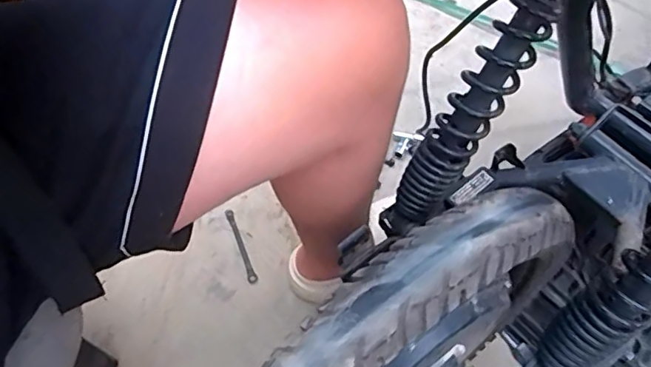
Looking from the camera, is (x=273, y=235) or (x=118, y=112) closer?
(x=118, y=112)

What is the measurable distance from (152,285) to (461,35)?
0.784 metres

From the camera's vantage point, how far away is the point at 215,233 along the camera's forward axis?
0.877 meters

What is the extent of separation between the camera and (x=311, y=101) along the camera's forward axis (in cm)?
38.2

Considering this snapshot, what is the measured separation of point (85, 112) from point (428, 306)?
10.28 inches

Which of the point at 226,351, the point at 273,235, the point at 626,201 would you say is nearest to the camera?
the point at 626,201

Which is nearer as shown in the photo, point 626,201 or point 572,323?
point 572,323

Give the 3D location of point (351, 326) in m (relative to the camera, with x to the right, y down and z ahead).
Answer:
(0.018, 0.096, 0.358)

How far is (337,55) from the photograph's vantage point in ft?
1.198

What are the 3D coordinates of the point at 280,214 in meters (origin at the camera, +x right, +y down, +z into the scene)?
(-0.076, 0.054, 0.911)

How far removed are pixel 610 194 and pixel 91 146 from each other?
0.505m

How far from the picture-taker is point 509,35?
1.362 feet

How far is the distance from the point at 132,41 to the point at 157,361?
1.781ft

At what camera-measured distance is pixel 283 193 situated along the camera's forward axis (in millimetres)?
581

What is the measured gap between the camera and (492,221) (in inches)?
15.38

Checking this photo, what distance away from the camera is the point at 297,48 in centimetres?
35.9

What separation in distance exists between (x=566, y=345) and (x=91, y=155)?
387 millimetres

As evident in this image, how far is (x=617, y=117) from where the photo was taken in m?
0.605

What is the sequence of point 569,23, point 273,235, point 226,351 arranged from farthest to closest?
point 273,235, point 226,351, point 569,23

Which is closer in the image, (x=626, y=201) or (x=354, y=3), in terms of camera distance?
(x=354, y=3)

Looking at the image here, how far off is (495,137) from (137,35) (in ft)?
2.662

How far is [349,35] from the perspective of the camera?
36.4cm

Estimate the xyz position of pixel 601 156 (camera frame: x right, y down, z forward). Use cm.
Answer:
(30.6, -3.0, 59.3)
